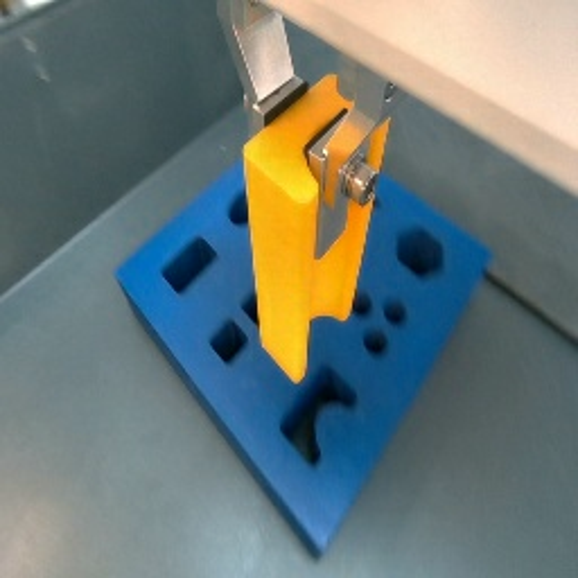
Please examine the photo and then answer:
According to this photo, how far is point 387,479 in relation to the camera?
0.264 metres

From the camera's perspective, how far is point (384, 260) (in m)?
0.295

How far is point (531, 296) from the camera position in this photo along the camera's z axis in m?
0.324

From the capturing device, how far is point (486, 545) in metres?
0.243

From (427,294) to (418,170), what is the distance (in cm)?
13.6

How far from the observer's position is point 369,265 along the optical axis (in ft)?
0.962

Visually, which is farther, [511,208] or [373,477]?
[511,208]

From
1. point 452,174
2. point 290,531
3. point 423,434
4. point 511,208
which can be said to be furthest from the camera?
point 452,174

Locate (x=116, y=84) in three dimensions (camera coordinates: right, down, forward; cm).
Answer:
(-17.4, -16.1, 36.6)

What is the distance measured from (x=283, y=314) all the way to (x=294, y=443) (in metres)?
0.141

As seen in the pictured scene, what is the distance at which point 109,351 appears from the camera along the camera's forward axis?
319 millimetres

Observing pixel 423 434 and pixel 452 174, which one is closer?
pixel 423 434

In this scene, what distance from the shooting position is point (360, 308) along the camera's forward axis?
0.958 feet

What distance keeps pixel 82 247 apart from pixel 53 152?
0.248ft

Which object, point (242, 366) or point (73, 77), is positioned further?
point (73, 77)

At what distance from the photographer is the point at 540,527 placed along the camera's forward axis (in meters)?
0.248

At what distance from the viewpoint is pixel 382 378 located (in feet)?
0.814

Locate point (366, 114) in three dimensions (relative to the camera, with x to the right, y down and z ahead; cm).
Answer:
(2.5, -4.0, 10.6)

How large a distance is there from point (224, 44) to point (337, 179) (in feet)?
1.288

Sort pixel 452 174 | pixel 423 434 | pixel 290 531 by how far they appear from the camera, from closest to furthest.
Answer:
pixel 290 531 → pixel 423 434 → pixel 452 174

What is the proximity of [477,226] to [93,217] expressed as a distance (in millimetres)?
405

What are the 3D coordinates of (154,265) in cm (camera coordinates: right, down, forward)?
(-10.8, -1.5, 29.8)

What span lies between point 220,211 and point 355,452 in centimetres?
19.6
